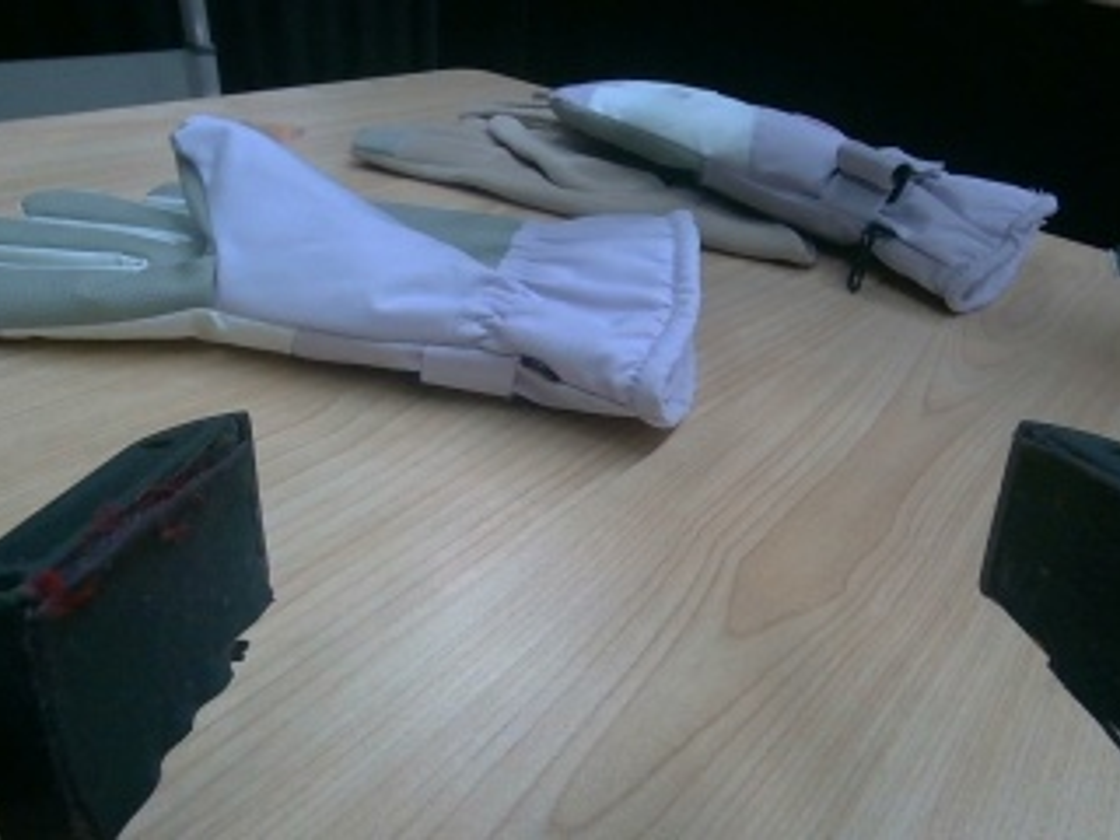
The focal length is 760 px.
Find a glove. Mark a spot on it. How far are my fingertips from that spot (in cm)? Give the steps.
Where the fingertips would meet: at (618, 471), depth ≈ 11.4 cm
Glove: at (288, 271), depth ≈ 22.3 cm
Forward = object depth − fingertip depth = 22.3 − 11.4 = 10.9 cm
Right of the fingertips ≈ -8.7 cm
Down from the fingertips ≈ -5.1 cm
Distance = √(forward² + right² + down²) = √(10.9² + (-8.7)² + (-5.1)²) = 14.8 cm
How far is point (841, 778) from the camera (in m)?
0.141
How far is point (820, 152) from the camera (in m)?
0.343
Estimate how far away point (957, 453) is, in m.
0.232
